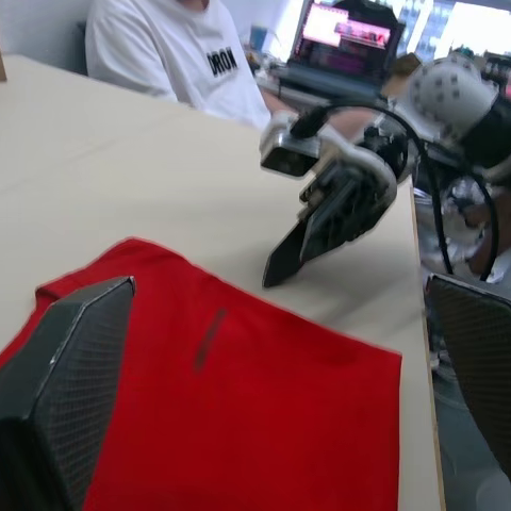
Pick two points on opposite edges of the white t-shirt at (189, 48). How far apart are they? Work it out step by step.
Actual span ≈ 36.4 cm
Edge pixels: (89, 18), (248, 67)
Span in pixels = √((248 − 89)² + (67 − 18)²) = 166 px
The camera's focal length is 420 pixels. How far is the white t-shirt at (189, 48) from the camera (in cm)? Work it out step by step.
Depth = focal length × actual span / span in pixels = 420 × 36.4 / 166 = 92.1 cm
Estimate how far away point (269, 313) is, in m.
0.30
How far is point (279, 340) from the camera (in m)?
0.28
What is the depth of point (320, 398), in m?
0.25
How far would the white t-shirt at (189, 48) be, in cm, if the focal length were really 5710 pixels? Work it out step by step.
Depth = focal length × actual span / span in pixels = 5710 × 36.4 / 166 = 1252.1 cm
